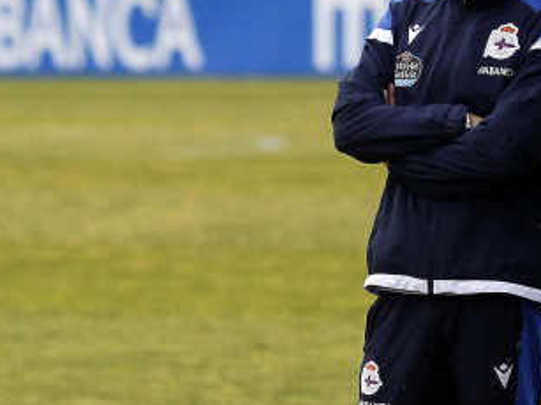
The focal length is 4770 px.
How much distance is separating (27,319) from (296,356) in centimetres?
363

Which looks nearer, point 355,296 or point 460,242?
point 460,242

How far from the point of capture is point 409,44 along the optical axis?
1216 cm

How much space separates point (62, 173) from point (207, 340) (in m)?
21.3

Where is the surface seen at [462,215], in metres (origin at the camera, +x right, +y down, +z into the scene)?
(0.48, 0.03, 11.80)

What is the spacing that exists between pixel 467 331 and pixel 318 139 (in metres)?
43.5

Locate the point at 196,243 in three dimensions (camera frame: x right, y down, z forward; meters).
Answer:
(-0.57, 0.32, 36.48)

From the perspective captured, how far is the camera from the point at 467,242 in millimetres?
11739

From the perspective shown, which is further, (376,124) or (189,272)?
(189,272)

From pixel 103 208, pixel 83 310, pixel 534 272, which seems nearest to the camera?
pixel 534 272

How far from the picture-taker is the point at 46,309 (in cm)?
2971

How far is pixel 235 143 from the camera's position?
177ft

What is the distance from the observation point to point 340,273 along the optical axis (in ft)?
107

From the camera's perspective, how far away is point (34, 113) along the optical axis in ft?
216

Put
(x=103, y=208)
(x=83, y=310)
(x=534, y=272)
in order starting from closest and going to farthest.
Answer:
1. (x=534, y=272)
2. (x=83, y=310)
3. (x=103, y=208)

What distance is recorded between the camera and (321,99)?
6848cm

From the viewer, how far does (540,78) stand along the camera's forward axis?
11.7 meters

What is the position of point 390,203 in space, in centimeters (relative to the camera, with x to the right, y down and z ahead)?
(30, 0, 1211)

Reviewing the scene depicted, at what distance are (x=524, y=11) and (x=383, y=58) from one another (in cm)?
57

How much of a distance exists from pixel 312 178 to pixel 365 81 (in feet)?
111

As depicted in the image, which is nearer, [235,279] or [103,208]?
[235,279]

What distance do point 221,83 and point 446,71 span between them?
217ft

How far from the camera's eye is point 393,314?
39.2 ft
